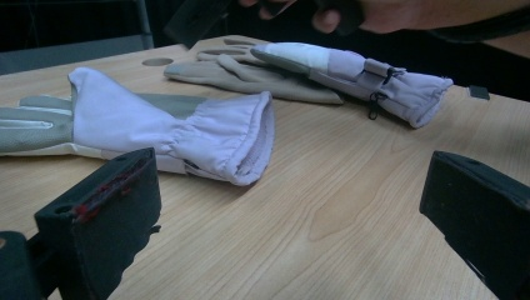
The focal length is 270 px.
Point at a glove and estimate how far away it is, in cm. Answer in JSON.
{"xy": [209, 135], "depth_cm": 19.1}
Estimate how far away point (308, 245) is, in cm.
15.6
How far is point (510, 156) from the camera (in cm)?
24.0
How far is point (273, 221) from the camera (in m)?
0.170
